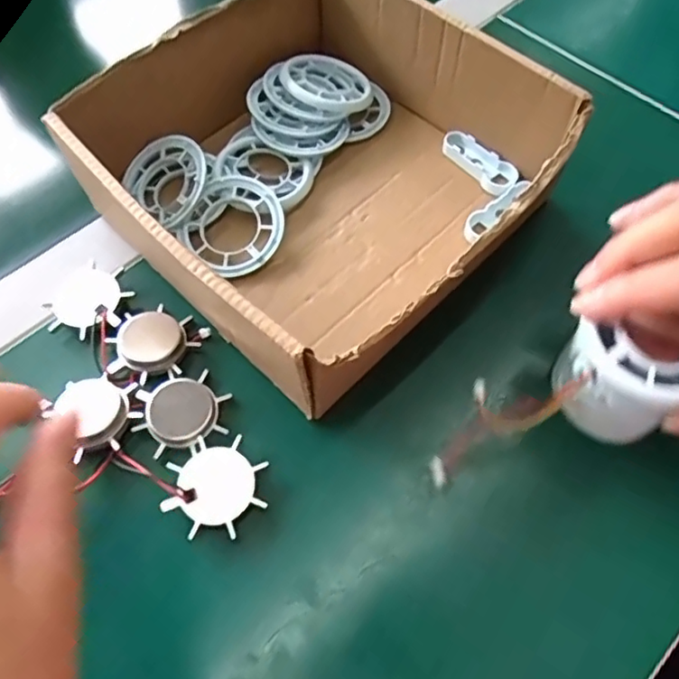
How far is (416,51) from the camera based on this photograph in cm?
34.0

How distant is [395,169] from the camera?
356mm

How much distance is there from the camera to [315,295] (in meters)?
0.32

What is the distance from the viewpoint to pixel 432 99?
0.36 meters

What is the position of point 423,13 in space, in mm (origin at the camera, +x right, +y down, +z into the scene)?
(45, -174, 318)

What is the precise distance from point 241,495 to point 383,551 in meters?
0.07

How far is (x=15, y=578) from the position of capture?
0.530 feet

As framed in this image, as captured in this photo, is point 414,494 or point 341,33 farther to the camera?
point 341,33

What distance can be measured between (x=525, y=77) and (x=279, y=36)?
0.16 m

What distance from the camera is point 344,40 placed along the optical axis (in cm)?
37.4

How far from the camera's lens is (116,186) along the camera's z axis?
0.853 feet

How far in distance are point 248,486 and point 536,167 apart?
8.88 inches

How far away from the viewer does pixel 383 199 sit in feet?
1.14

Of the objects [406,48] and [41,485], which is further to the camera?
[406,48]

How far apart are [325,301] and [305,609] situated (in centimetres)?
14.5

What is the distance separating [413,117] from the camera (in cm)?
37.4

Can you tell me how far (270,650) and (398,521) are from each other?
73mm

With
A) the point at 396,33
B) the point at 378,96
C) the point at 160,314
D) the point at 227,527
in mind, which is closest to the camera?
the point at 227,527

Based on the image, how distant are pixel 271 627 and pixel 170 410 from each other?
101mm

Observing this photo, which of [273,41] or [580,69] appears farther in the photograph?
[580,69]

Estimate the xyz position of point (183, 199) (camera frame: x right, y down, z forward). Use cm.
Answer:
(-8.4, -7.5, 32.1)

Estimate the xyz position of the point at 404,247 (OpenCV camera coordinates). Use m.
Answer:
(0.035, -0.050, 0.331)

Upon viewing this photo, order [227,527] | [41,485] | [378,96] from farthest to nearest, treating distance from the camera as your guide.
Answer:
1. [378,96]
2. [227,527]
3. [41,485]
